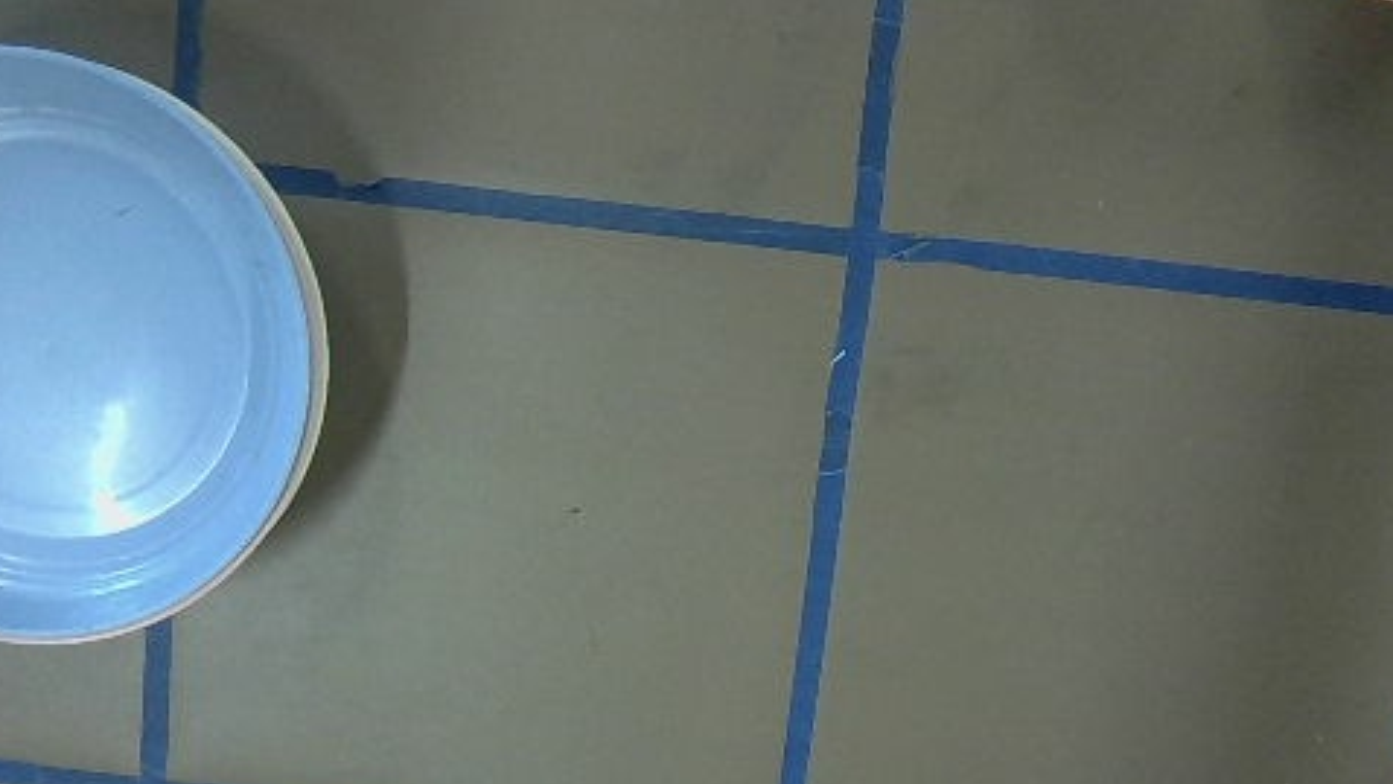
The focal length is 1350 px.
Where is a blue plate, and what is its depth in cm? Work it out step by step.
Pixel: (62, 319)
Edges: (58, 56), (58, 639)
Size in the image = 639 - 56 = 583 px
True size ≈ 20.2 cm
Distance = focal length × true size / size in the image = 1350 × 20.2 / 583 = 46.8 cm
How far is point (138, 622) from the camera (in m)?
0.47
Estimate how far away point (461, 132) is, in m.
0.48
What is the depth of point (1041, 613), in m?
0.51
